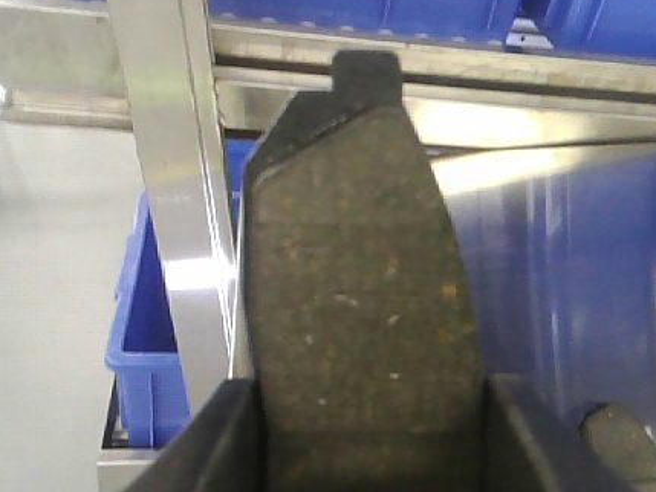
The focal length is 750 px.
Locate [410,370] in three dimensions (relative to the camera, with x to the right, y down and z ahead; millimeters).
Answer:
(12, 18, 107)

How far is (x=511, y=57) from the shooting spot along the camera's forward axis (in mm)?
627

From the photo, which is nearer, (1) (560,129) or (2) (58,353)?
(1) (560,129)

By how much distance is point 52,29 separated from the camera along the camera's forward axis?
578 millimetres

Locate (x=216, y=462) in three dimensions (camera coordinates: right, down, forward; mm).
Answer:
(-13, 26, 92)

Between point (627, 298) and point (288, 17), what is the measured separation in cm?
40.2

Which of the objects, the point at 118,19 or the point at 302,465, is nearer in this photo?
the point at 302,465

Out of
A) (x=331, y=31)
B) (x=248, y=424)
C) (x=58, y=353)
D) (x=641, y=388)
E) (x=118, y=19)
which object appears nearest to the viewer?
(x=248, y=424)

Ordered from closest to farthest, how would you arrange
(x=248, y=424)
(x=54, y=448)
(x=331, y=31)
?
(x=248, y=424)
(x=331, y=31)
(x=54, y=448)

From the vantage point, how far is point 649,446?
14.29 inches

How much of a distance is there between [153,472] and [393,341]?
3.6 cm

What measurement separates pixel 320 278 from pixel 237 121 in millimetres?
504

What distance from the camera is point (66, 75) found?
602mm

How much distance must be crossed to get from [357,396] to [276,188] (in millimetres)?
32

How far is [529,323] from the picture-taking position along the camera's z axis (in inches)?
17.72

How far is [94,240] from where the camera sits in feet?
6.338

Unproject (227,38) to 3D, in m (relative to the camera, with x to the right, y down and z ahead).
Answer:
(-0.080, -0.166, 0.605)

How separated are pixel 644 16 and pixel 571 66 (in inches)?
3.87

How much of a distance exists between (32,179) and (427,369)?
2.248m

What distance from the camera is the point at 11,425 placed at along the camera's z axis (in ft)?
4.763

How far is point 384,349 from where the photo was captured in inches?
4.20

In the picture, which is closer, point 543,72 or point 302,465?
point 302,465

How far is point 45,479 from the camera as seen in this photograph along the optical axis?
1352mm
